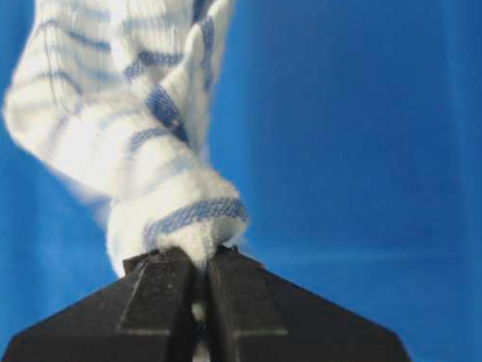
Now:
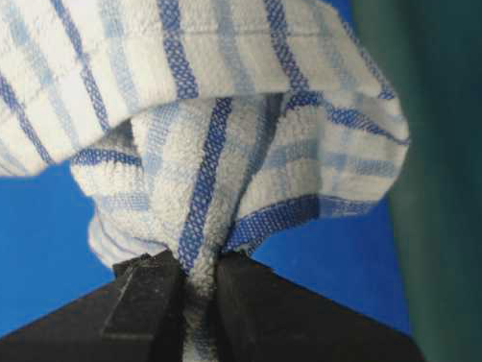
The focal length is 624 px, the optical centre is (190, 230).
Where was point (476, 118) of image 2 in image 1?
out of view
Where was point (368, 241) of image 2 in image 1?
out of view
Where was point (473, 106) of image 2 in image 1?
out of view
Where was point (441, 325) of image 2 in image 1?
out of view
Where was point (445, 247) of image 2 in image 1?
out of view
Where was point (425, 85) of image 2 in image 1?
out of view
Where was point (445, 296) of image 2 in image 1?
out of view
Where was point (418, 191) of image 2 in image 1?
out of view
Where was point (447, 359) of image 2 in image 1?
out of view
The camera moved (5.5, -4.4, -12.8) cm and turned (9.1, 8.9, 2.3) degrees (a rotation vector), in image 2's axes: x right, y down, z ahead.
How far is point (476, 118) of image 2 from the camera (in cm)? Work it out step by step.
Same point in image 1: out of view, so can't triangulate
Depth by eye ≈ 59.8 cm
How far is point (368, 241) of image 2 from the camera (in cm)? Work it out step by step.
Same point in image 1: out of view, so can't triangulate
Depth by eye ≈ 60.7 cm
